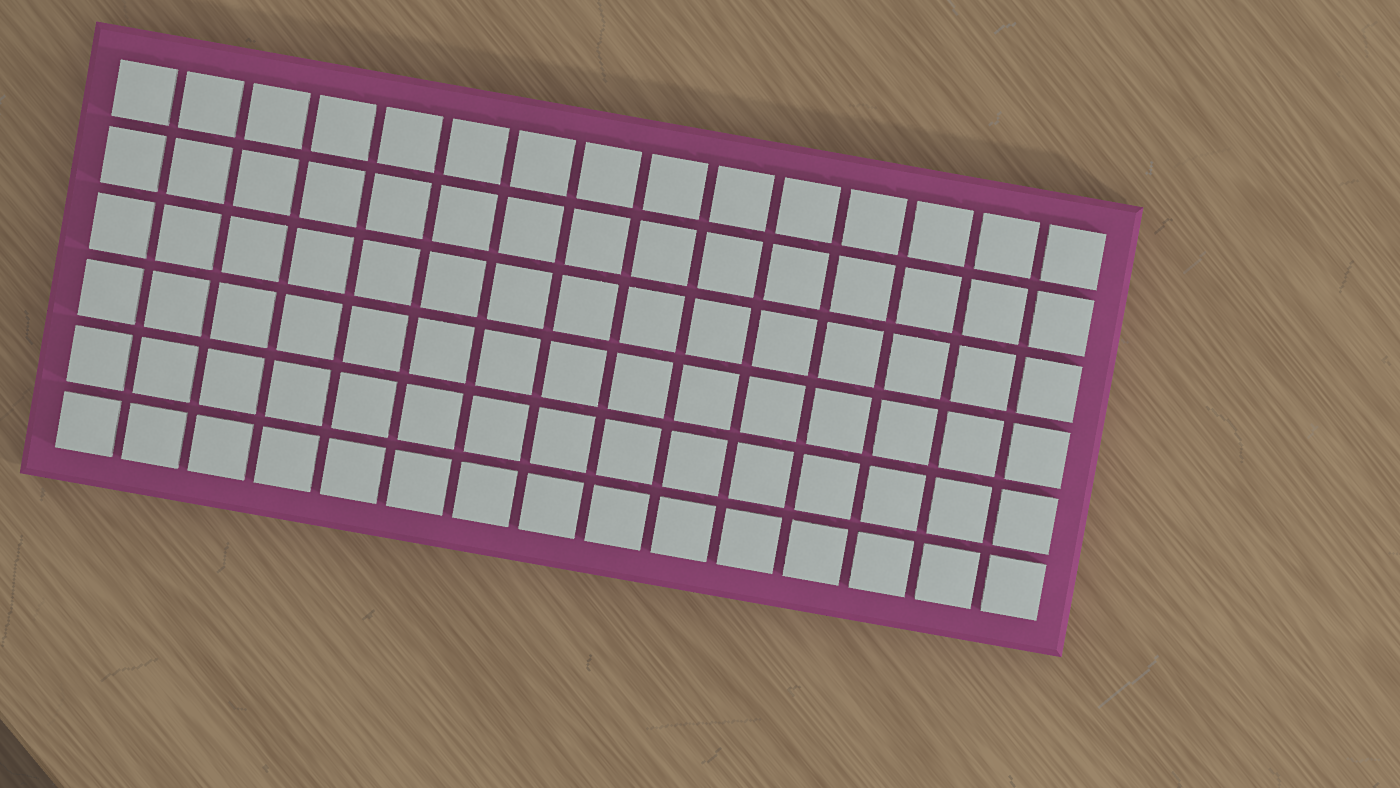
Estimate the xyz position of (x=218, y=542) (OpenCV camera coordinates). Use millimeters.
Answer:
(-139, 43, 1034)

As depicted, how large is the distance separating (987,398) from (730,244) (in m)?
0.085

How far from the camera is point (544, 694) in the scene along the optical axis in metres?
1.036

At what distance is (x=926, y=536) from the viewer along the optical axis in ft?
3.347

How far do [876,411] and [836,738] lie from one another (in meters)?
0.097

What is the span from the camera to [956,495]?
40.02 inches

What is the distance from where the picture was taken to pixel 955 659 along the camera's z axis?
103.6cm

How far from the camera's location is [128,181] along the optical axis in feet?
3.324

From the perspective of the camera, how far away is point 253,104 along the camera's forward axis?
1.012 metres

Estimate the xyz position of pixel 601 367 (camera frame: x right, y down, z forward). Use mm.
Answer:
(-28, -7, 1015)

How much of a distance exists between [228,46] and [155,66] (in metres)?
0.021

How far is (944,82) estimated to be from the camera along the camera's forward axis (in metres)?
1.029

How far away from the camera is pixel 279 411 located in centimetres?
101.6

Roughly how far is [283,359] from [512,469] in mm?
72

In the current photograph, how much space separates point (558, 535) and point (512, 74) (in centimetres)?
13.3

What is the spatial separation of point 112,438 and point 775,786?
214 millimetres

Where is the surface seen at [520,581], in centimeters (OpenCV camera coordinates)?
(-5.2, 5.4, 103.5)

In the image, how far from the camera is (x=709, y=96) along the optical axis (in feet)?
3.376
